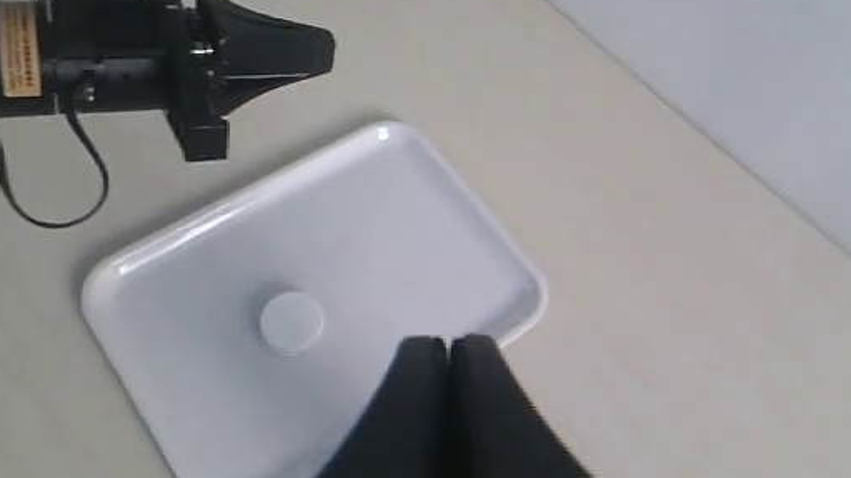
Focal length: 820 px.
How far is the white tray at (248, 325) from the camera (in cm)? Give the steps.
Real size: about 25.7 cm
Edge pixels: (145, 420), (463, 186)
Size in the image = sqrt((463 - 145)^2 + (420 - 186)^2) = 395 px
Distance from the camera = focal length * real size / size in the image = 820 * 25.7 / 395 = 53.4 cm
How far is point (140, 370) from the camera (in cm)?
49.9
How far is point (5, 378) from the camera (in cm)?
48.9
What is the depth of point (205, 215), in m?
0.55
